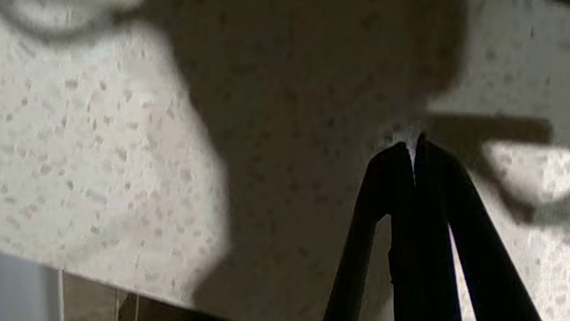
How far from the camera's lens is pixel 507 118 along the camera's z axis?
16.3 cm

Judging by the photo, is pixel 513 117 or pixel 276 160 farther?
pixel 276 160

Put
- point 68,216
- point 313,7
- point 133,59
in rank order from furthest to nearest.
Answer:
point 68,216 > point 133,59 > point 313,7

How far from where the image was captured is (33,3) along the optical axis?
178 millimetres

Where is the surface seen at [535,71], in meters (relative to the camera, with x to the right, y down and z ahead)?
(0.065, -0.023, 0.153)

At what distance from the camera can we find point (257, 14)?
164 mm

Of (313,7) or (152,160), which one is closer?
(313,7)

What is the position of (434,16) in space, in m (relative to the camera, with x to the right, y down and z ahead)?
(0.038, -0.036, 0.152)

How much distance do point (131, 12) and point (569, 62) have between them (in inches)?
4.60

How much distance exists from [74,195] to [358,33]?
0.389 feet

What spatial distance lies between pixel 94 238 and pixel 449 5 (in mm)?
152

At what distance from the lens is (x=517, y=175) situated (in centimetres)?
17.2

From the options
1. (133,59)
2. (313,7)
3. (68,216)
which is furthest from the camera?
(68,216)

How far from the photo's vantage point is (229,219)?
0.209 m

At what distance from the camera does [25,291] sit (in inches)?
26.08

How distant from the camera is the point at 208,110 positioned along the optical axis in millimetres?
185

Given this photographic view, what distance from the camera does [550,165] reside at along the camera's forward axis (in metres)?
0.168

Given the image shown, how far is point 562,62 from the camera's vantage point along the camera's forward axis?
0.150m

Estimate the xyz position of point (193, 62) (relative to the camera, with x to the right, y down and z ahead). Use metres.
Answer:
(-0.025, -0.027, 0.177)

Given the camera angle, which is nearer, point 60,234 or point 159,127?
point 159,127

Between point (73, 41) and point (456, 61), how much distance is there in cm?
10.7

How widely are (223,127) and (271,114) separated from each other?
0.054 feet

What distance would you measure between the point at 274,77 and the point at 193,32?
2.5 cm
